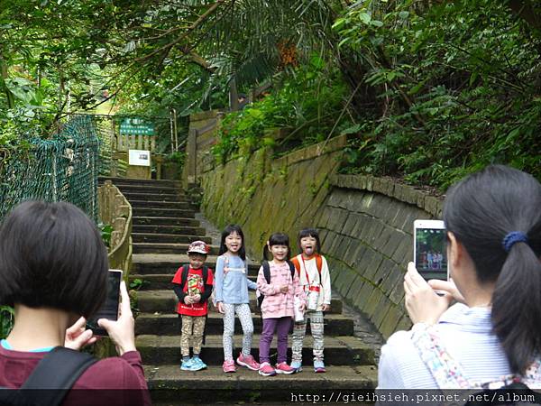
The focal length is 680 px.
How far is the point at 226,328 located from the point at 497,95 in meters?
3.73

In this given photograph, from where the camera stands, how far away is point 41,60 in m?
7.39

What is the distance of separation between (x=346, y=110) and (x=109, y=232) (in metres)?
3.90

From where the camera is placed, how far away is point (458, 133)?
7406 millimetres

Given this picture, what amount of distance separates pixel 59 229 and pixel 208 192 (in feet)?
44.7

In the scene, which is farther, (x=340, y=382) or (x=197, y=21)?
(x=197, y=21)

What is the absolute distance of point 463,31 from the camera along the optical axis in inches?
273

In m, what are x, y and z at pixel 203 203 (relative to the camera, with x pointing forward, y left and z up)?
(15.56, 1.53, -0.01)

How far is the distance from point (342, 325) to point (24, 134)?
3.93 m

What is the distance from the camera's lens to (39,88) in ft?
22.6

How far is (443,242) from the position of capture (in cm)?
233

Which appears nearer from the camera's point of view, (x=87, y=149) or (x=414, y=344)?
(x=414, y=344)

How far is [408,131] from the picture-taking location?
28.5ft

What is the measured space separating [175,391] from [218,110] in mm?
12952

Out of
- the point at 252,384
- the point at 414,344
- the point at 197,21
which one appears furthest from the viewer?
the point at 197,21

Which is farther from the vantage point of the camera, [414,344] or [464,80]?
[464,80]

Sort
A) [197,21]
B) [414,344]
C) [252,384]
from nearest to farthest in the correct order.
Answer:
[414,344] < [252,384] < [197,21]

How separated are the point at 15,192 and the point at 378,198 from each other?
4.63m

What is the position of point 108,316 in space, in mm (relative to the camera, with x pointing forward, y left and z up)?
(2219, 527, -368)

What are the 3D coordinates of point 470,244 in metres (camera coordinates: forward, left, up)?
(1.57, -0.46, -0.10)

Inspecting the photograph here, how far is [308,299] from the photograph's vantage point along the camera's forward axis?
648cm

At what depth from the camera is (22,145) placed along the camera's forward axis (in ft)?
17.3

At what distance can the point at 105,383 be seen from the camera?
1516mm
